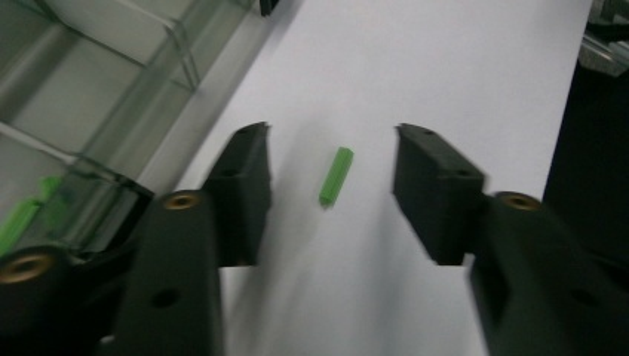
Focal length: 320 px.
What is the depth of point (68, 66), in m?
0.130
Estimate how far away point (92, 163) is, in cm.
8.8
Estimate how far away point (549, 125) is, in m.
0.164
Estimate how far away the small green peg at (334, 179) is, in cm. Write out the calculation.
Actual span ~ 2.7 cm
Edge pixels: (323, 207), (347, 148)
Apparent span = sqrt((347 - 323)**2 + (207 - 148)**2) = 64 px
Depth = focal length * actual span / apparent span = 320 * 2.7 / 64 = 13.5 cm
